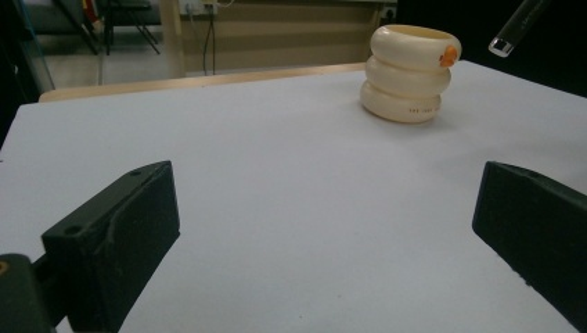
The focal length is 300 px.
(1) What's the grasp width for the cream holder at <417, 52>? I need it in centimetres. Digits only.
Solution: 9.7
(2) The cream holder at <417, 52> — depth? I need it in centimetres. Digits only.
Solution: 32.1
